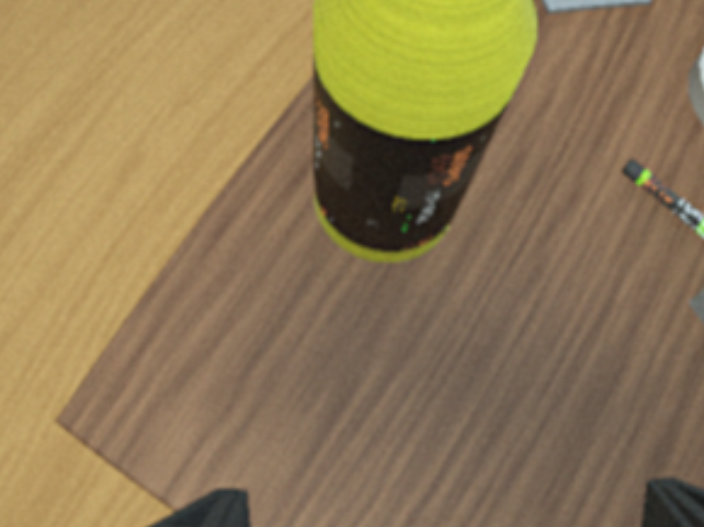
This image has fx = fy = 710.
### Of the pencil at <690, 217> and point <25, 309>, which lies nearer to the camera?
The pencil at <690, 217>

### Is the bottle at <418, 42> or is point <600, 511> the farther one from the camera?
Point <600, 511>

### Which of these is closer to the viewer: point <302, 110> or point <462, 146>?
Point <462, 146>

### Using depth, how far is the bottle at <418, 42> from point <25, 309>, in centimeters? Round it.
104 centimetres

